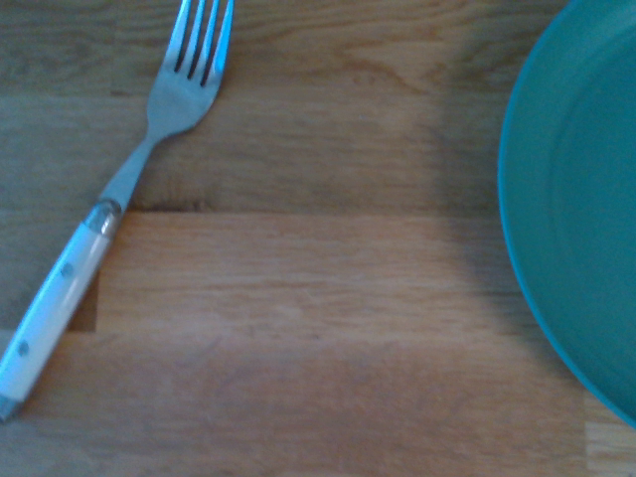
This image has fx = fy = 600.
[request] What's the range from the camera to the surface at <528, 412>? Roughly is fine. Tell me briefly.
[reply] 9 inches.
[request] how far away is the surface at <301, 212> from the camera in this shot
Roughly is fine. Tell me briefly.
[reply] 10 inches from the camera.
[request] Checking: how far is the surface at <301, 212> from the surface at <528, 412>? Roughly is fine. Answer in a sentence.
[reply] It comes to 5 inches.
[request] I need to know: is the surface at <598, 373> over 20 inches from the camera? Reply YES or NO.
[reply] NO
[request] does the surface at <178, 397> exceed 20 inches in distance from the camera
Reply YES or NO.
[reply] NO
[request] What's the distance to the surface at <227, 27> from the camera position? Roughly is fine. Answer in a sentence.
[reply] It's 10 inches away.
